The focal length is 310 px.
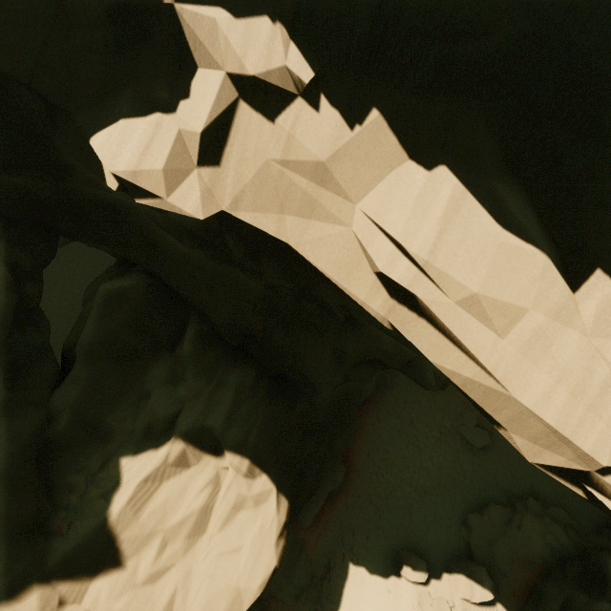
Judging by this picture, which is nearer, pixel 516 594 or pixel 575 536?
pixel 516 594

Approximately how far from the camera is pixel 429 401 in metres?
19.6

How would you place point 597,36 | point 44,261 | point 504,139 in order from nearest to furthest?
point 597,36 < point 504,139 < point 44,261

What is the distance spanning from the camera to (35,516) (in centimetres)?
827

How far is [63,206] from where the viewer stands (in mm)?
8695

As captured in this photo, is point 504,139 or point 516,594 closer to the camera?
point 504,139

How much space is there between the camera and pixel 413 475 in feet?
56.2

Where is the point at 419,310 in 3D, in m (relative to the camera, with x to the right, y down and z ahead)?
(1.81, 0.08, 4.86)

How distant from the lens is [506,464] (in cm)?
1827

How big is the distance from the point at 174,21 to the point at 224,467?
11.3 m

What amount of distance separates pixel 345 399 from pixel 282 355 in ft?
17.5

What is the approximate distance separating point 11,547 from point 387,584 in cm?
1436

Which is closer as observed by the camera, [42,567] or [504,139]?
[504,139]

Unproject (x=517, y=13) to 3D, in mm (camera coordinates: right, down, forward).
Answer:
(2150, -2952, 3092)

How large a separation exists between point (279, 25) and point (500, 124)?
3.47 meters

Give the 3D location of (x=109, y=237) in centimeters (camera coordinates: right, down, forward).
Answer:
(-607, -211, 945)

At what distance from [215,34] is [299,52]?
1.23 m

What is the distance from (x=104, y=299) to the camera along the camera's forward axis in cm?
946

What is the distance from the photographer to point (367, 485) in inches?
647

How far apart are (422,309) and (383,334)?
5.17m

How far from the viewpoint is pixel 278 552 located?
35.1ft

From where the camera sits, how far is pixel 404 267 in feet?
15.3

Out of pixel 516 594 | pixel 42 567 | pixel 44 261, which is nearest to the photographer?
pixel 42 567
